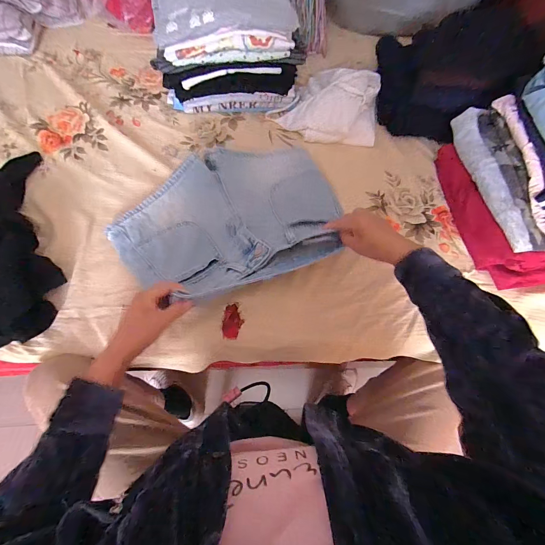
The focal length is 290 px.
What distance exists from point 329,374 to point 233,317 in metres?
0.54

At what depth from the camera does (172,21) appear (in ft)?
2.00

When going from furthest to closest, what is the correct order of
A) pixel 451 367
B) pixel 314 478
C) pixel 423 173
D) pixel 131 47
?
pixel 131 47 > pixel 423 173 > pixel 451 367 > pixel 314 478

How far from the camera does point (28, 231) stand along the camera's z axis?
55.0 centimetres

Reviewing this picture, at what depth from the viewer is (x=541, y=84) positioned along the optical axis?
499 mm

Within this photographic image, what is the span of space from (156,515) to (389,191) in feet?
2.28

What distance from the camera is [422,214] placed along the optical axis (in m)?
0.64

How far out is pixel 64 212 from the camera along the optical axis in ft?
1.95

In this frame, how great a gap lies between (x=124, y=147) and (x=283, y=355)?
24.39 inches

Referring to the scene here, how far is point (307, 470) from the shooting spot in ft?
0.69

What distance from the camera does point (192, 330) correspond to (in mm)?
498

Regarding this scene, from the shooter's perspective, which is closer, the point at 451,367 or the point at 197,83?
the point at 451,367

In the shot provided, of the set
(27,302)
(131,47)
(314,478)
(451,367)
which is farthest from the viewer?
(131,47)

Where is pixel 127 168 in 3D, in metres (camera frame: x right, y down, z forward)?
(-0.338, -0.242, 0.669)

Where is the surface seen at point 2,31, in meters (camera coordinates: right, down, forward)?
(-0.754, -0.669, 0.812)

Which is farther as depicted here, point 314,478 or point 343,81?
point 343,81

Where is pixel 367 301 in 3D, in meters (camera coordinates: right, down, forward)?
(0.180, 0.056, 0.546)

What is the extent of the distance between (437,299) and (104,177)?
0.70m

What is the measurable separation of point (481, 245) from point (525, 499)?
50.9 cm

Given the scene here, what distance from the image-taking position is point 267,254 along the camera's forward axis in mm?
487

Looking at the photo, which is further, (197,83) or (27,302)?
(197,83)

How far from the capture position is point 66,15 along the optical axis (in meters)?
0.94

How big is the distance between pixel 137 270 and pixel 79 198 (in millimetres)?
240
